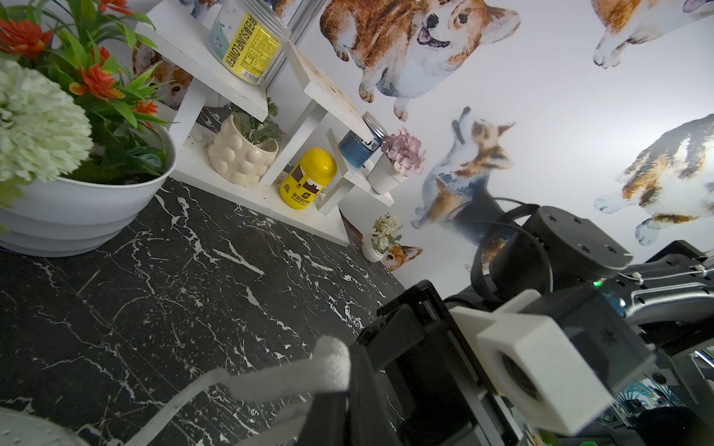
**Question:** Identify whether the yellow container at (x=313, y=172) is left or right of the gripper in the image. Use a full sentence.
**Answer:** Relative to my fingers, the yellow container at (x=313, y=172) is on my left.

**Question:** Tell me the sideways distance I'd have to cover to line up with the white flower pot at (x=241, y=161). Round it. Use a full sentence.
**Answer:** Seen from the wrist camera, the white flower pot at (x=241, y=161) is offset from the fingertips by 18 cm left.

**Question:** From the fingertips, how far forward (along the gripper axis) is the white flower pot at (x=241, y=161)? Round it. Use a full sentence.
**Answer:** Counting only the direction the gripper points, the white flower pot at (x=241, y=161) is ahead of the jaw tips by 35 cm.

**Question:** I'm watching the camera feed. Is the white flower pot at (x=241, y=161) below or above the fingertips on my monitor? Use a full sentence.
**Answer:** The white flower pot at (x=241, y=161) appears above the fingertips in the photo.

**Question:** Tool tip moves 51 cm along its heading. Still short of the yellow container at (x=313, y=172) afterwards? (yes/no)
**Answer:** no

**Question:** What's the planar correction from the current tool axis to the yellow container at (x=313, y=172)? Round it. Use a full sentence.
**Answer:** In the gripper's own frame, pointing the fingers straight at the yellow container at (x=313, y=172) calls for a shift of 7 cm left and 6 cm down.

